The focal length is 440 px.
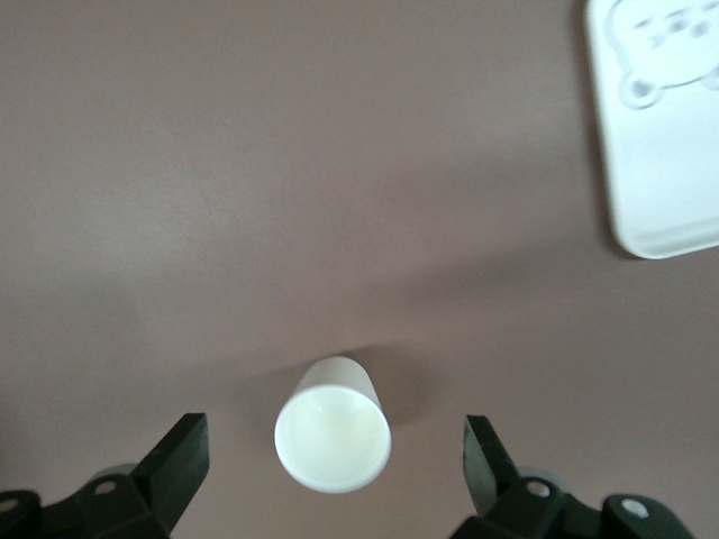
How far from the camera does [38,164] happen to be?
33.6cm

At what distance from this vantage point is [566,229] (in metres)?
0.351

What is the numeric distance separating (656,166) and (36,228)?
495 millimetres

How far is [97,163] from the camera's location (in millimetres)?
336

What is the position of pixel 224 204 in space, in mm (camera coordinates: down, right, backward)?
(-55, -110, -344)

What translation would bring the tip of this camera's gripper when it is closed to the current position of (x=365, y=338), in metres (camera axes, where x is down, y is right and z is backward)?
(-0.008, 0.012, -0.202)

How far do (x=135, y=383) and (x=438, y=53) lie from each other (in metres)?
0.365

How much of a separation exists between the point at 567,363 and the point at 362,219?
8.47 inches

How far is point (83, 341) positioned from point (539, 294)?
15.11 inches

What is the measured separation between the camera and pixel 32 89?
0.326 metres

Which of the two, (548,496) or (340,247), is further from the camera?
(340,247)

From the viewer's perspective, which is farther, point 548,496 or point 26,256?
point 26,256

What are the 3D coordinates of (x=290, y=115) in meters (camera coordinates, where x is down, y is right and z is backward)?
(-0.122, -0.056, -0.332)

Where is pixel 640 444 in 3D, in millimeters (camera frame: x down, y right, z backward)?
(153, 250, -388)

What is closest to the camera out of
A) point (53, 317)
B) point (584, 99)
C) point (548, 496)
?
point (548, 496)

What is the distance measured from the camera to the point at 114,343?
0.364 meters

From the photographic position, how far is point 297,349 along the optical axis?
367 mm

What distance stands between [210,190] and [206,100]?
67mm

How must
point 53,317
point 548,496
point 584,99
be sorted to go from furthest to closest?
point 53,317 > point 584,99 > point 548,496

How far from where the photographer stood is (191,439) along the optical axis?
5.42 inches

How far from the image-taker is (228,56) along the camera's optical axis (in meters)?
0.324

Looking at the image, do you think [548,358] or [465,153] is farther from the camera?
[548,358]

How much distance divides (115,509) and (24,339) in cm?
34.8

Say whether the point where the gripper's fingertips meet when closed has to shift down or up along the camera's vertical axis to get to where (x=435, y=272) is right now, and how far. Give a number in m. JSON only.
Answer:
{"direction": "up", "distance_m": 0.064}

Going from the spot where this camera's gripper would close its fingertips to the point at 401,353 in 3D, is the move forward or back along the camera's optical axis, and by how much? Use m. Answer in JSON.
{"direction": "forward", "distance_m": 0.205}

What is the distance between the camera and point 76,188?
0.340 metres

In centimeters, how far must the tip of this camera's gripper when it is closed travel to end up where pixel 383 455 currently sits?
14.5
